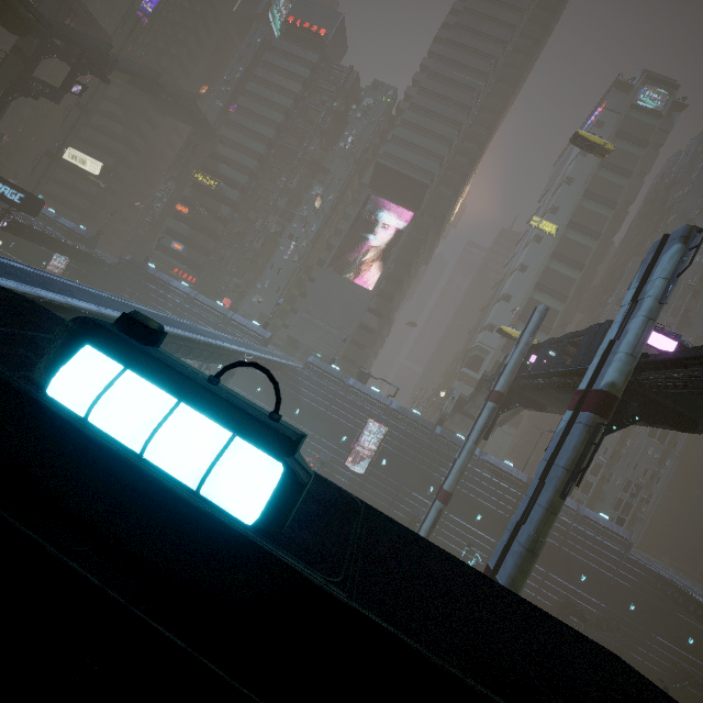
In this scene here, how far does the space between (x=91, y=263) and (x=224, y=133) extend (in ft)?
102

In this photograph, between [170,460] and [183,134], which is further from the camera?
[183,134]

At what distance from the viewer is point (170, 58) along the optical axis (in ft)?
216

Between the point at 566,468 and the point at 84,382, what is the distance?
16871 mm

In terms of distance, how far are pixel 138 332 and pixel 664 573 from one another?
53227mm

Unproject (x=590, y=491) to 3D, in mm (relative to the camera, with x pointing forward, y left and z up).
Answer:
(51938, -35301, -20694)

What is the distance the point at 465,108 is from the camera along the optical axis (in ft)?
178

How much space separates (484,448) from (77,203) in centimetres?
8353

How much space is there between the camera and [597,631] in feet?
123

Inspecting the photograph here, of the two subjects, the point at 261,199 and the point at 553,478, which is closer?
the point at 553,478

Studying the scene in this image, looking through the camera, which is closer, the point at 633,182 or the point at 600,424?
the point at 600,424

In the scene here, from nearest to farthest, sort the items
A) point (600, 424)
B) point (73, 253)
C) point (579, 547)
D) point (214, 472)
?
point (214, 472) → point (600, 424) → point (579, 547) → point (73, 253)

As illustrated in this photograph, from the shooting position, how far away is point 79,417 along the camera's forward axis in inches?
60.7

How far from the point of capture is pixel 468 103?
54.0m

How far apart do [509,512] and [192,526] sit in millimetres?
45844

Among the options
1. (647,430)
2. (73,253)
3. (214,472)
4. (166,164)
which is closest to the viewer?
(214,472)

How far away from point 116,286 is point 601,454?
7315 centimetres

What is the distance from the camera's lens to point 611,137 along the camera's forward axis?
197 ft

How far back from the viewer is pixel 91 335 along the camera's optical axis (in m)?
1.58

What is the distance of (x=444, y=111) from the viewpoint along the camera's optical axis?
54281 mm

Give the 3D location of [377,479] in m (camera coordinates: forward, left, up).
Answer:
(41.47, -3.05, -15.10)

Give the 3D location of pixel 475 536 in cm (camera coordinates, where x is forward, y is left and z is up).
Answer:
(3969, -1395, -2090)

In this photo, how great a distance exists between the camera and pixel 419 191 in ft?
178
